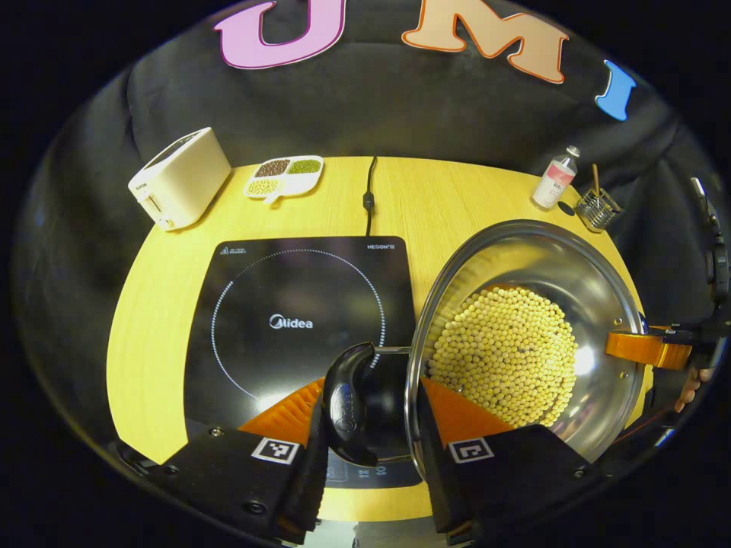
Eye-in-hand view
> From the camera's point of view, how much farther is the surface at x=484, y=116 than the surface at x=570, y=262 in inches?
Estimated 7.8 inches.
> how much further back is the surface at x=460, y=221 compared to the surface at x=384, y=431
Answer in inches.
The surface at x=460, y=221 is farther by 9.8 inches.
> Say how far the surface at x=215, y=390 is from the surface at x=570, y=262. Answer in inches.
approx 15.1 inches
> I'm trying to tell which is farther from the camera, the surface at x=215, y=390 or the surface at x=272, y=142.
The surface at x=272, y=142 sits farther back.
